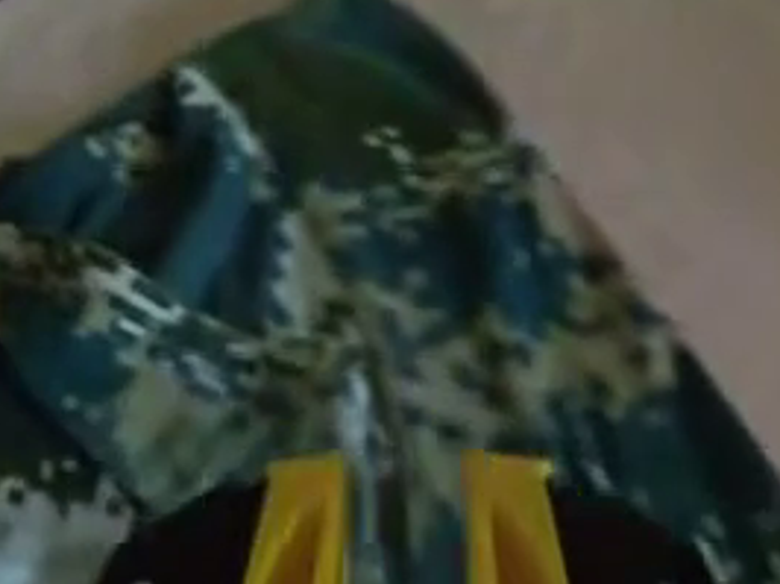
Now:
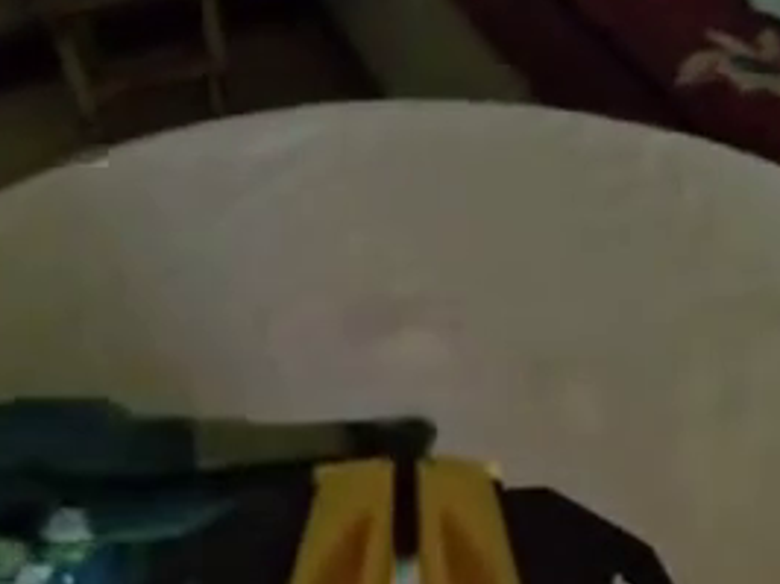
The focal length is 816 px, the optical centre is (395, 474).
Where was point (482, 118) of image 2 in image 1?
out of view
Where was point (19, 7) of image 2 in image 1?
out of view
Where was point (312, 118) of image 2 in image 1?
out of view
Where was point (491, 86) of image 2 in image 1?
out of view
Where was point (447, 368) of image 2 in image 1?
out of view
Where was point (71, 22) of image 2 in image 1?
out of view
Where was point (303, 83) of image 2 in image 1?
out of view
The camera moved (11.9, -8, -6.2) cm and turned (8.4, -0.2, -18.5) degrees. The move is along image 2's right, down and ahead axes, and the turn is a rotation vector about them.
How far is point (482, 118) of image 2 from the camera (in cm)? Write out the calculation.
Same point in image 1: out of view, so can't triangulate
Estimated depth ~ 54.2 cm
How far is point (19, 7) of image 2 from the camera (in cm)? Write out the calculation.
Same point in image 1: out of view, so can't triangulate
Estimated depth ~ 165.9 cm
